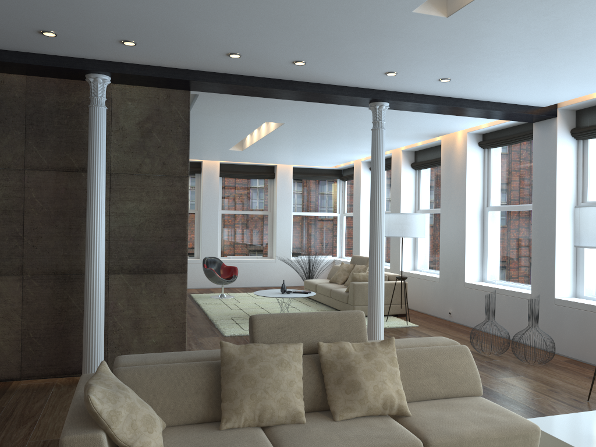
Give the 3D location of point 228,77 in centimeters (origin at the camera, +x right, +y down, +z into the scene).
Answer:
(-68, -144, 508)

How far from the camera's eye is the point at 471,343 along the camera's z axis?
6.23 metres

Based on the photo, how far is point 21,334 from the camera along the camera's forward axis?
4904 mm

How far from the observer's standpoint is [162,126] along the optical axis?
17.4 ft

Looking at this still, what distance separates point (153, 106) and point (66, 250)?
1.67 meters

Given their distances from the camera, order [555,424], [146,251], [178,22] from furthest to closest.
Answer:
1. [146,251]
2. [178,22]
3. [555,424]

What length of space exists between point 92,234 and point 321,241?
8.98 meters

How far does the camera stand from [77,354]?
506 centimetres

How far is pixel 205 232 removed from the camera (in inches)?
479

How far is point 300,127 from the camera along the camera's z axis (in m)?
7.77

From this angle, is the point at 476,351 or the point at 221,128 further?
the point at 221,128

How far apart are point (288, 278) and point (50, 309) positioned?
8136mm

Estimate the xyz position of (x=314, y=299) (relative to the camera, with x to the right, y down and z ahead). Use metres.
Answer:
(0.32, 1.51, 10.28)

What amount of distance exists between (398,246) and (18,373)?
6964 millimetres

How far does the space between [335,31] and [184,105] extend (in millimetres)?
2069

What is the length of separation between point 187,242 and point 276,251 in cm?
737

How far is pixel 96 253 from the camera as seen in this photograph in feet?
15.8

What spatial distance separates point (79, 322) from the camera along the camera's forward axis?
5061 millimetres

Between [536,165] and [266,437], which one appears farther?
[536,165]

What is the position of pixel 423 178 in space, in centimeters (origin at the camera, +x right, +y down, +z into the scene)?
(241, -87, 990)

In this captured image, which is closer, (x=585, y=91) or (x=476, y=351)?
(x=585, y=91)

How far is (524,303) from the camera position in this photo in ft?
22.3

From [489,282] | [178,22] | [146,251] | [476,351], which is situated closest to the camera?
[178,22]
